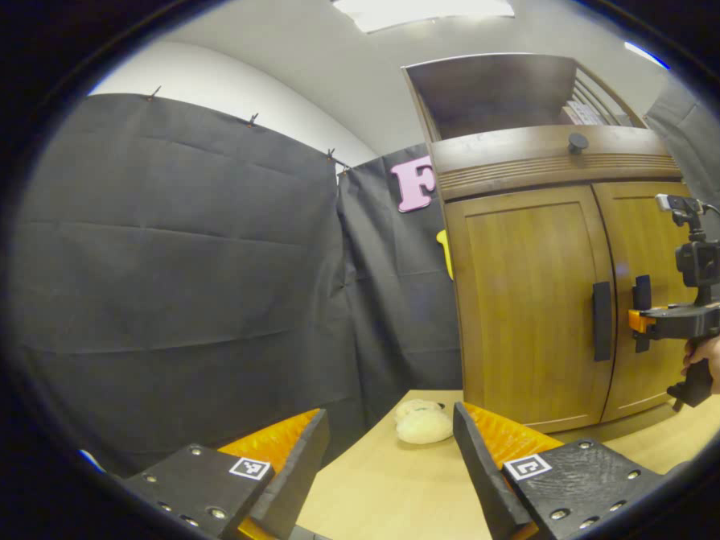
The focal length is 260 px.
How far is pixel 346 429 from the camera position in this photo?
1.06 m

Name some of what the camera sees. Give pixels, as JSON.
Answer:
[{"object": "handle", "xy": [643, 290]}, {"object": "pale wooden table", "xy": [392, 501]}]

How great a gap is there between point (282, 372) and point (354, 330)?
19.26 inches

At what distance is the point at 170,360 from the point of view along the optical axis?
66.3 cm

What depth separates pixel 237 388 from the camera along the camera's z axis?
2.656 feet

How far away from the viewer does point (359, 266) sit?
4.757 feet

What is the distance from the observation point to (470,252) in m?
0.44

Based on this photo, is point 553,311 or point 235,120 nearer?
point 553,311

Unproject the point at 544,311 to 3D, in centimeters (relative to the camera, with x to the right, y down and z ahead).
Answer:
(32.6, 8.3, 36.7)

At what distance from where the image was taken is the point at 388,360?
1282mm

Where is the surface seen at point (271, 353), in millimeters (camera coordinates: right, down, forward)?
(-372, 385, 968)

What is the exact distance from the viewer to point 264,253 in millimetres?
1083

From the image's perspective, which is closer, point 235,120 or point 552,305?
point 552,305

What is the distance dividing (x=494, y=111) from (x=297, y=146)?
1.20 m

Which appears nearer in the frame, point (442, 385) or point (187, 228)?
point (187, 228)

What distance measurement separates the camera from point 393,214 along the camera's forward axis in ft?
4.62

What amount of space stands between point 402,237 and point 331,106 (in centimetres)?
242.5

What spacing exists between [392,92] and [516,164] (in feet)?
8.78
